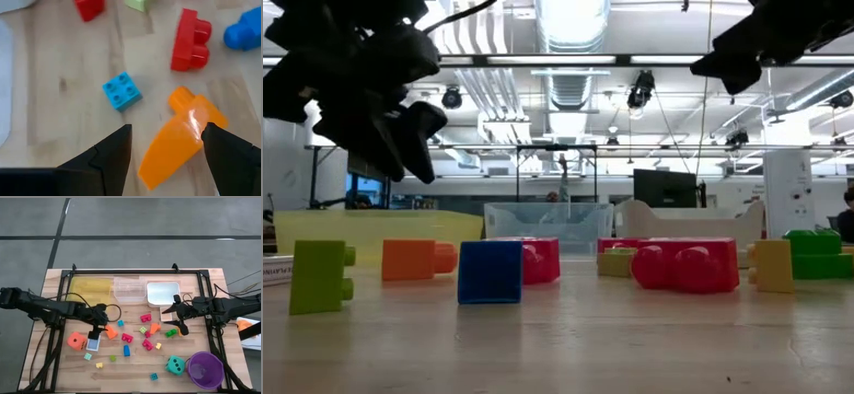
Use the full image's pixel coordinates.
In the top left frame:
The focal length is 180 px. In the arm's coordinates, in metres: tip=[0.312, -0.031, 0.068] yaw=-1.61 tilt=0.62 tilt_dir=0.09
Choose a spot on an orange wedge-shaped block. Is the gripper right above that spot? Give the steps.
Orange wedge-shaped block: at (185, 133)
Going straight down, the gripper lands at: (168, 136)
Gap right in the image ≈ 0.016 m
Gap up in the image ≈ 0.003 m
Image right, in the arm's axes = (cos(yaw), sin(yaw)) = (cos(-1.61), sin(-1.61)) = (-0.039, -0.999)
Image up, in the arm's axes = (-sin(yaw), cos(yaw)) = (0.999, -0.039)
Move = gap right * image right + gap up * image up = 0.016 * (-0.039, -0.999) + 0.003 * (0.999, -0.039) = (0.002, -0.016) m
Target = tip + move = (0.312, -0.031) + (0.002, -0.016) = (0.314, -0.047) m
Length of the move = sqrt(0.002^2 + (-0.016)^2) = 0.016 m
Lined up (within 0.02 m)? 0.016 < 0.02, so yes
